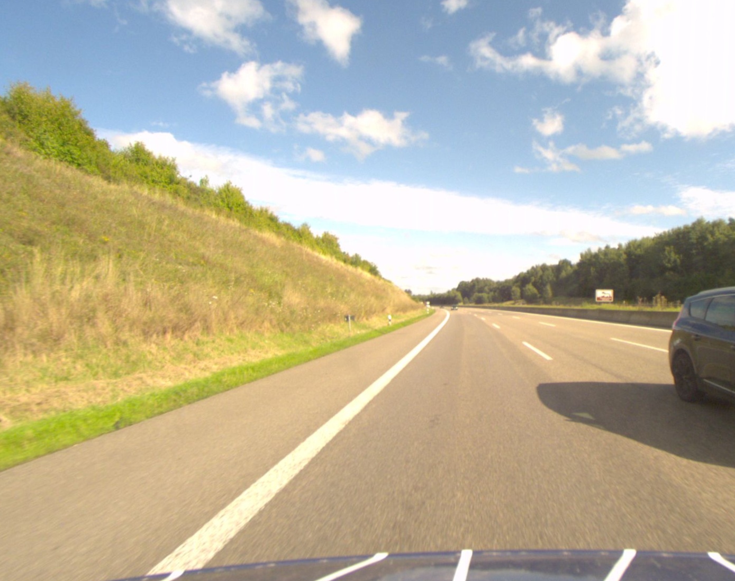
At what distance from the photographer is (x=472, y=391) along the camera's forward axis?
877cm

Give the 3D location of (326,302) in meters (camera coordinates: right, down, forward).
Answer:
(-2.32, 0.87, 33.79)

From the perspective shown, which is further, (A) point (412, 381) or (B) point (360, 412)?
(A) point (412, 381)

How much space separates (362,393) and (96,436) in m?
4.14

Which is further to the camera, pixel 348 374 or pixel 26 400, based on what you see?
pixel 348 374

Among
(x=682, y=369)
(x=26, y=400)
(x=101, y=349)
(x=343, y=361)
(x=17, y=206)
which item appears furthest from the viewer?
(x=17, y=206)

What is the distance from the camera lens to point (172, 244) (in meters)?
26.6

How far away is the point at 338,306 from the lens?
3429cm

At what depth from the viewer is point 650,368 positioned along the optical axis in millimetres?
7198

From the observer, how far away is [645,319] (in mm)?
25768

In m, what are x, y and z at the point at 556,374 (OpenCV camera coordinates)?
(4.27, 1.88, 10.06)

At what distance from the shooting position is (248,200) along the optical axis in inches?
2514

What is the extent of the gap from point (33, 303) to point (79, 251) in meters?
5.99

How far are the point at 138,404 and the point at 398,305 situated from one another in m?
54.2

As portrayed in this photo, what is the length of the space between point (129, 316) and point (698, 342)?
13432 mm

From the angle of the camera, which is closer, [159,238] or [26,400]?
[26,400]

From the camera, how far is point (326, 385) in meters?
10.8

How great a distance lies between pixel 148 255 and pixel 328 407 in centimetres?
1671

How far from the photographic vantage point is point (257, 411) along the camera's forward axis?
332 inches

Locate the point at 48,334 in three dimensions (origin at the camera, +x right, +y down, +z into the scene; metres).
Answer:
(-6.37, 0.97, 11.63)

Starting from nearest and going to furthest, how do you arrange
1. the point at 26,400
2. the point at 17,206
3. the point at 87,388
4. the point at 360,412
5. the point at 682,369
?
1. the point at 682,369
2. the point at 360,412
3. the point at 26,400
4. the point at 87,388
5. the point at 17,206

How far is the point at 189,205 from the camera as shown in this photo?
149ft

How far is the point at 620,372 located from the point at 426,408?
14.5 ft
